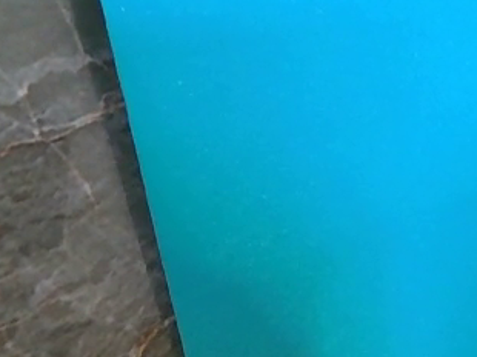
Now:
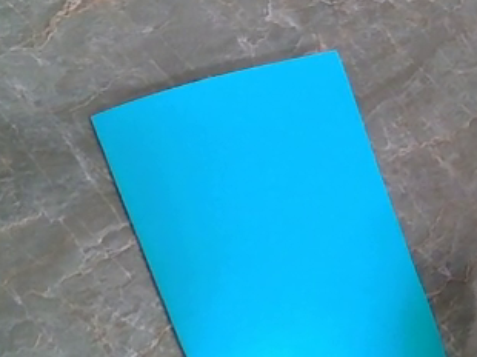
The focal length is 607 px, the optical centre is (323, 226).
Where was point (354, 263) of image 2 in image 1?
out of view
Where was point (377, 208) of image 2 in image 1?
out of view
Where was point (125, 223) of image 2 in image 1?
[93, 57]
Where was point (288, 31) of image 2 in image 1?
out of view
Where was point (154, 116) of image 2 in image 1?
out of view
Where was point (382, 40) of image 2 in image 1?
out of view
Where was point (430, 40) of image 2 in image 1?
out of view
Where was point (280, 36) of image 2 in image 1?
out of view
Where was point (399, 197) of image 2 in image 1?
out of view
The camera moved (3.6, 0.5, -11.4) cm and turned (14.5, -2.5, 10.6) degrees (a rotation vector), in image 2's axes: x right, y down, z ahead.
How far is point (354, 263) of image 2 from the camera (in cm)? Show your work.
Match in image 1: out of view, so can't triangulate
Depth by eye ~ 22.9 cm
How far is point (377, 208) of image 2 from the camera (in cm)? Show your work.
Match in image 1: out of view, so can't triangulate
Depth by eye ~ 24.1 cm
